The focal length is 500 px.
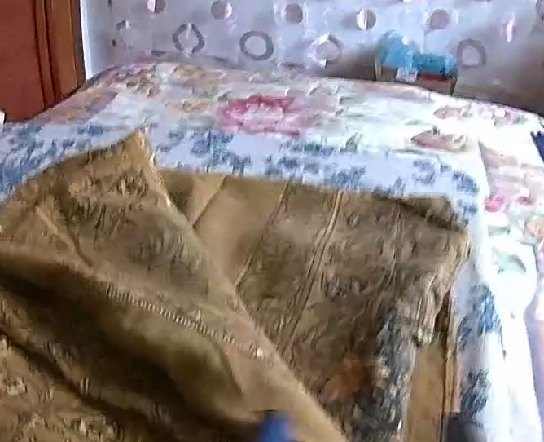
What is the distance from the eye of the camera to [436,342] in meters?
0.240

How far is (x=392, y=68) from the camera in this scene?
73.32 inches

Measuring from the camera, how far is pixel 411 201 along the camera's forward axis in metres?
0.327

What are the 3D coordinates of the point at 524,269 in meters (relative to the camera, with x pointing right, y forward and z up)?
(0.392, 0.715, -0.068)

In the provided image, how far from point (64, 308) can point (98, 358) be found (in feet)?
0.122

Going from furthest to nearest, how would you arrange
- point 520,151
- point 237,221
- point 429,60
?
point 429,60 → point 520,151 → point 237,221

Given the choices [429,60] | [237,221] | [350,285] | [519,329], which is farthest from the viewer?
[429,60]

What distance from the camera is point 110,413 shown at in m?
0.196

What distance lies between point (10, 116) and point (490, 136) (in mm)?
1276

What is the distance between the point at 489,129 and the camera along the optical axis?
1.231 meters

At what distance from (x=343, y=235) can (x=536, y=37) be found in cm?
195.7

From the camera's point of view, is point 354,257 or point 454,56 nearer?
point 354,257

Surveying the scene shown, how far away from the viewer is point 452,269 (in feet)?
0.873

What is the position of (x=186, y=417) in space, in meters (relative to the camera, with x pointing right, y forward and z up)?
(-0.036, 0.188, -0.076)

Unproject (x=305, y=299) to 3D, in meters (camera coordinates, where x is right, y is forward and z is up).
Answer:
(0.017, 0.262, -0.041)

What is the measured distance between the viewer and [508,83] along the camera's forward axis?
191.6 centimetres

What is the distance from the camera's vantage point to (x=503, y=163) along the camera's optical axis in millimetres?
1060

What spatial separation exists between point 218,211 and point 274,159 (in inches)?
4.82

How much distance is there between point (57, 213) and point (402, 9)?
1.953 metres

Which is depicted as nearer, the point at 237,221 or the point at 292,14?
the point at 237,221

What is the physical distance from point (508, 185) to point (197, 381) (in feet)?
3.107

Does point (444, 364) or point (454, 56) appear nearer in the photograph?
point (444, 364)

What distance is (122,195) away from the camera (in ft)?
0.936
